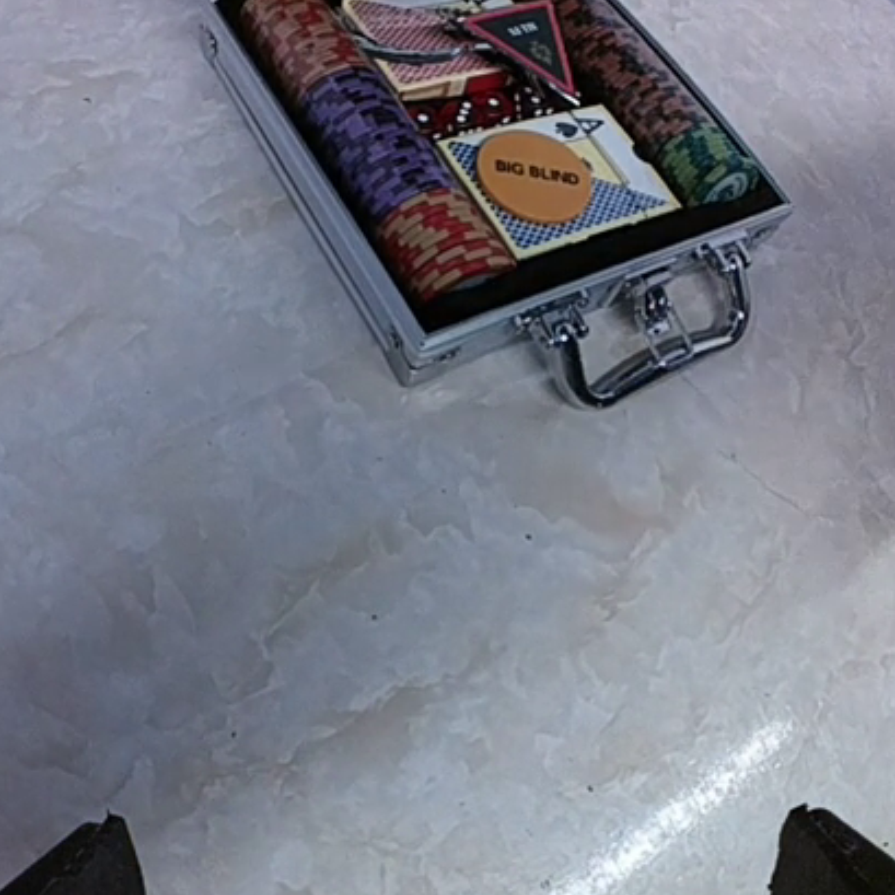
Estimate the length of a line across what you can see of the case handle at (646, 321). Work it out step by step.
Real size ≈ 3.7 cm
Edges: (634, 288), (667, 374)
Size in the image = √((667 - 634)² + (374 - 288)²) = 92 px
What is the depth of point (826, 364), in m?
0.334
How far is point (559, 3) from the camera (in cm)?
32.5
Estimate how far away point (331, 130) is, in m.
0.269
